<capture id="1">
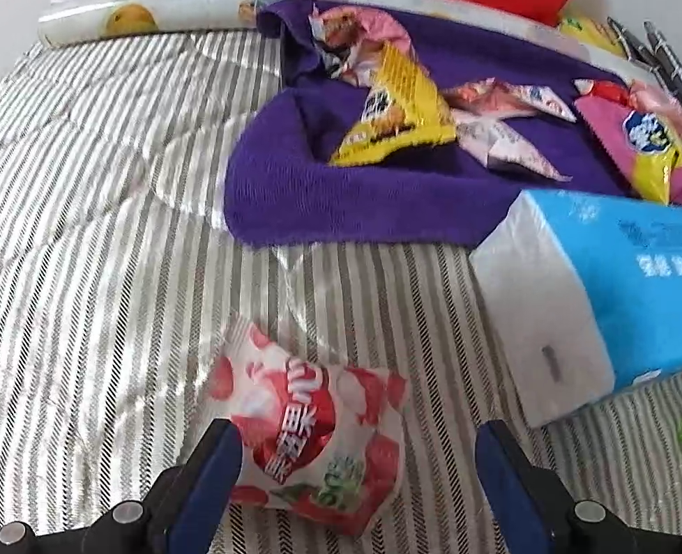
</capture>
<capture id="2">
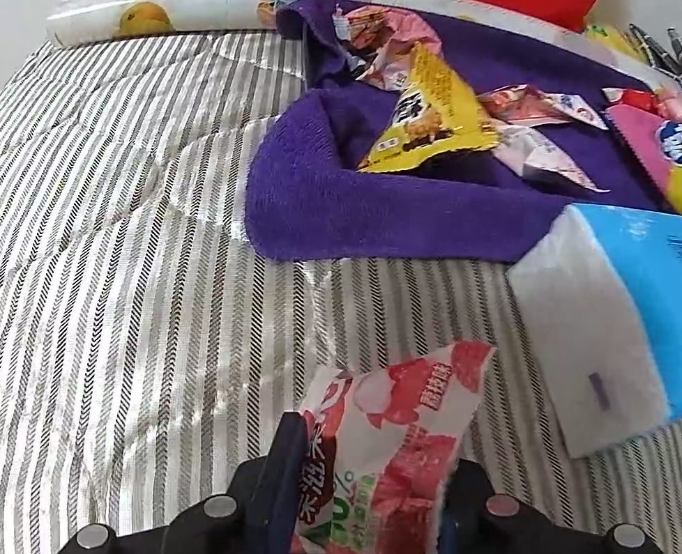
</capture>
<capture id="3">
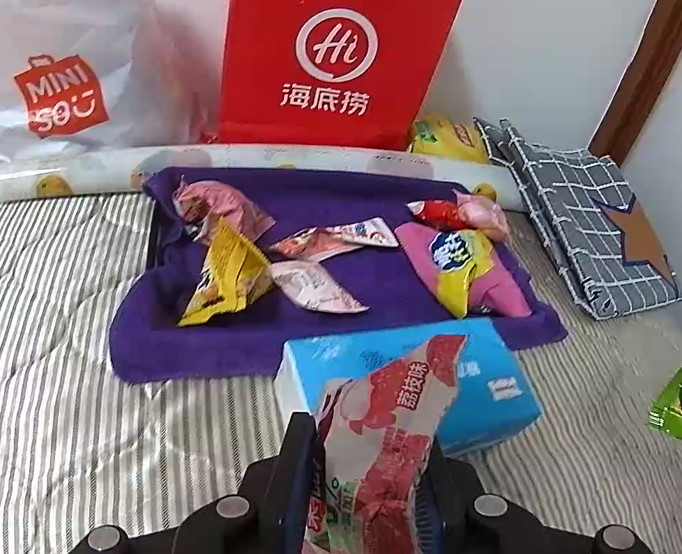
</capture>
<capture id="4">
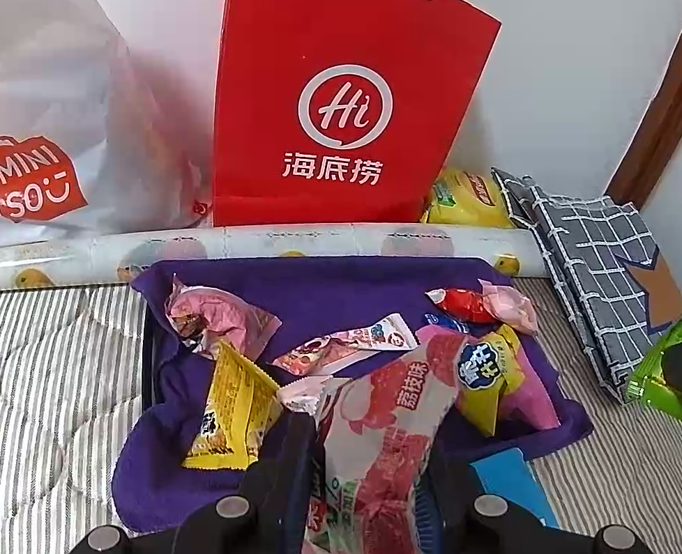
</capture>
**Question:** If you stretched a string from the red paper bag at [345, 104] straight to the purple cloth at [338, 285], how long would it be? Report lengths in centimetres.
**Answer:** 16.7

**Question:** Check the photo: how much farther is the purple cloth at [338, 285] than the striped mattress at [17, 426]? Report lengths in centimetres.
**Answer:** 15.6

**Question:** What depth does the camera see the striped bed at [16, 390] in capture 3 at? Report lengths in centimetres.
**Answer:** 23.6

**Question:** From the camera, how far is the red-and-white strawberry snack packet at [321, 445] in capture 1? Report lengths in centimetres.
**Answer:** 12.4

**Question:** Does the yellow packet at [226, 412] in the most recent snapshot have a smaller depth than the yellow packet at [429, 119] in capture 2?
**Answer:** no

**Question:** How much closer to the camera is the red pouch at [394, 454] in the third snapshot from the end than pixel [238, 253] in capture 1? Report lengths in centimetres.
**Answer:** 9.6

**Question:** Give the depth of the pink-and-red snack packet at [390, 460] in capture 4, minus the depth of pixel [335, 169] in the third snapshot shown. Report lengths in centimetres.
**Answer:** -35.4

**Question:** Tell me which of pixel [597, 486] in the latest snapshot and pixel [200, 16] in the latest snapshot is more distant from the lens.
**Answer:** pixel [200, 16] in the latest snapshot

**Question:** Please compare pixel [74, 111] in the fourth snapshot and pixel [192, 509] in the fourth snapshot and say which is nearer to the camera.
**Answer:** pixel [192, 509] in the fourth snapshot

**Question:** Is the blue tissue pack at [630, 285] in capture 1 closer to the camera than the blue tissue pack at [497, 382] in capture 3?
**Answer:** yes

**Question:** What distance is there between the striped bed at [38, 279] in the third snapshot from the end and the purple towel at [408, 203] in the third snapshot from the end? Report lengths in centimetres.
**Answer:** 16.1

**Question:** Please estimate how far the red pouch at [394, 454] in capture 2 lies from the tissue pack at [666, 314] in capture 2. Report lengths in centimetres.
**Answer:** 10.4

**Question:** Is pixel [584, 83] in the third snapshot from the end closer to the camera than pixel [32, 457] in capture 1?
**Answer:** no

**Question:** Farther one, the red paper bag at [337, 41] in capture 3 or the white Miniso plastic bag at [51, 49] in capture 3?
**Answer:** red paper bag

